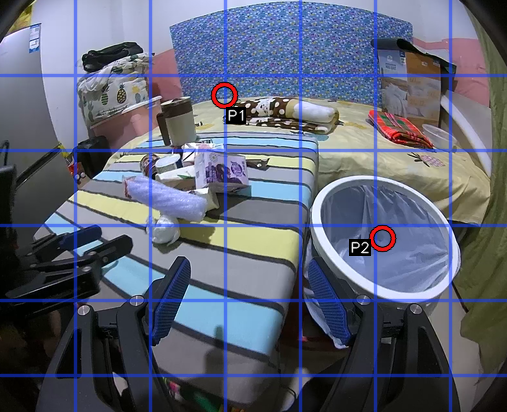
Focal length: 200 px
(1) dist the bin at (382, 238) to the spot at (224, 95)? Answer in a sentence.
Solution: Measured point to point, the bin at (382, 238) and the spot at (224, 95) are 61.0 inches apart.
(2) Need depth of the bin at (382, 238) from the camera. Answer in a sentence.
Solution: In this image, the depth of the bin at (382, 238) is roughly 13.3 inches.
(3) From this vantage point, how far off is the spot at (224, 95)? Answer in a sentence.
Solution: The camera's distance to the spot at (224, 95) comes out to 56.9 inches.
